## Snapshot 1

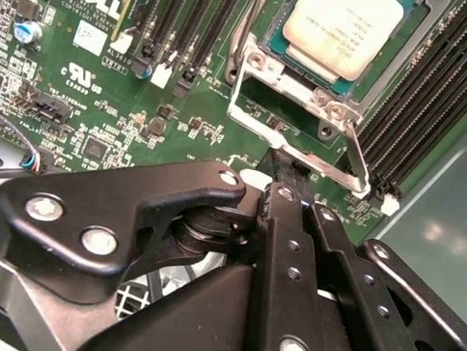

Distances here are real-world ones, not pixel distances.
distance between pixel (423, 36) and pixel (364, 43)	3.0cm.
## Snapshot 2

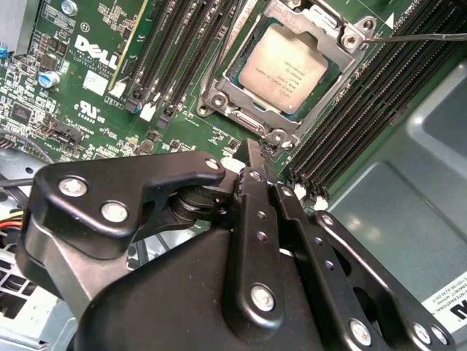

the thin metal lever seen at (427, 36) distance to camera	12.6cm.
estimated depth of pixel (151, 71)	17.3cm.
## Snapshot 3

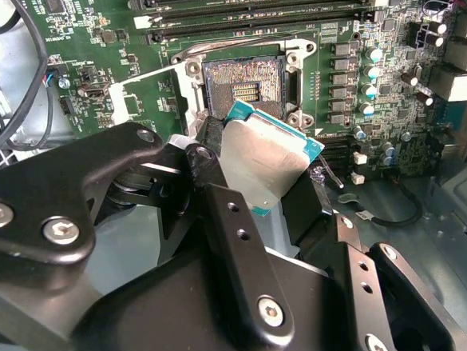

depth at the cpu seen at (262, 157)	13.6cm.
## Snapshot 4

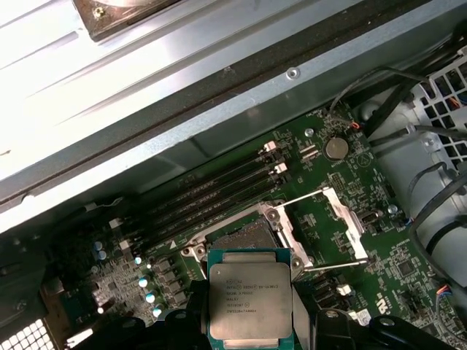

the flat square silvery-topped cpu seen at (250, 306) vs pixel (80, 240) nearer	The flat square silvery-topped cpu seen at (250, 306).
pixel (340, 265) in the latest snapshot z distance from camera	25.3cm.
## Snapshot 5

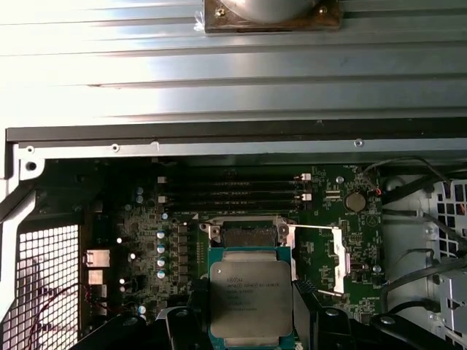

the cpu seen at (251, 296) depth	14.6cm.
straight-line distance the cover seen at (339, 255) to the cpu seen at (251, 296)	14.6cm.
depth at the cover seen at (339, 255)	26.3cm.
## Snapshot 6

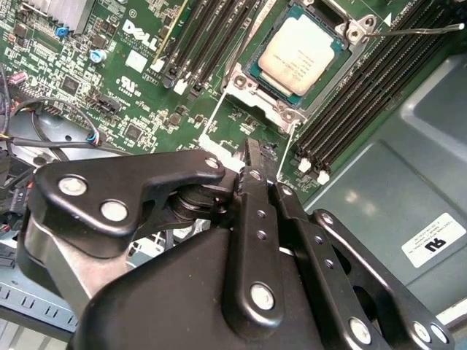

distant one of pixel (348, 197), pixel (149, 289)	Pixel (348, 197).
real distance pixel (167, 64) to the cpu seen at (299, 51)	9.3cm.
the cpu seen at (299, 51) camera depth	20.0cm.
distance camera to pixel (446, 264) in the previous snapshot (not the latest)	23.3cm.
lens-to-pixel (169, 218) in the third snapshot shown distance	11.3cm.
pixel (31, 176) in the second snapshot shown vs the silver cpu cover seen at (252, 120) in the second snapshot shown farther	Pixel (31, 176) in the second snapshot shown.
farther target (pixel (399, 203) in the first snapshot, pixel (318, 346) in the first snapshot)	Pixel (399, 203) in the first snapshot.
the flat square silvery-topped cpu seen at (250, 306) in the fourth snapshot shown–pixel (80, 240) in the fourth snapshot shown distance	18.9cm.
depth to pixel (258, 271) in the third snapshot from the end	14.8cm.
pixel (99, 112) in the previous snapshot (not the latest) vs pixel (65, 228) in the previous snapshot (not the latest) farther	Pixel (99, 112) in the previous snapshot (not the latest).
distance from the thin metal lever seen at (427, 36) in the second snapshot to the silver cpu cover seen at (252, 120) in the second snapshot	10.0cm.
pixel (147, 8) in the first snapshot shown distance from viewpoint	17.2cm.
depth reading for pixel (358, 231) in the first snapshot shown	23.0cm.
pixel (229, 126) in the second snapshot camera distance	19.6cm.
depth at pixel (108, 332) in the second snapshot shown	4.9cm.
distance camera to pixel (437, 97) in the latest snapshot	20.4cm.
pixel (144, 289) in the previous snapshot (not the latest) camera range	30.6cm.
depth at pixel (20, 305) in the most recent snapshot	22.8cm.
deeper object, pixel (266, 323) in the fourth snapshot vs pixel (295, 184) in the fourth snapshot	Pixel (295, 184) in the fourth snapshot.
